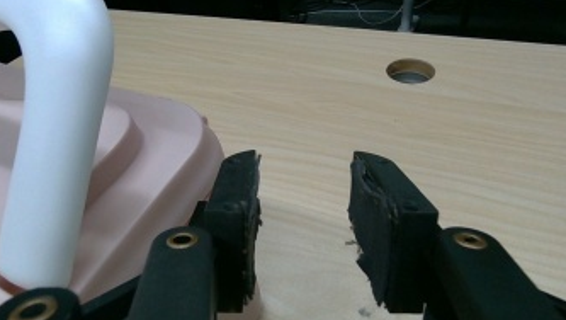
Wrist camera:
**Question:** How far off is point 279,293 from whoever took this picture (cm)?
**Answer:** About 24 cm from the camera.

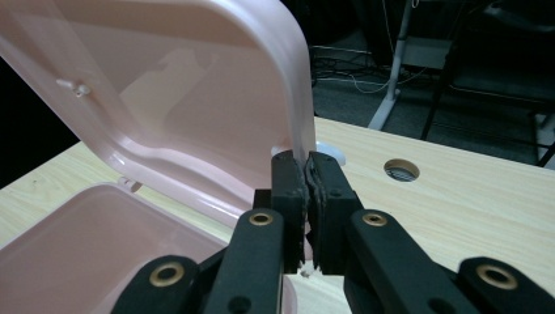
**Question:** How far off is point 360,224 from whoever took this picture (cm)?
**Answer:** About 7 cm from the camera.

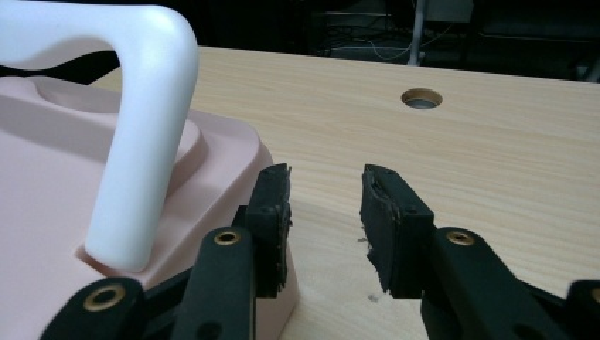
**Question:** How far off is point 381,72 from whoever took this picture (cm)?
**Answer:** About 45 cm from the camera.

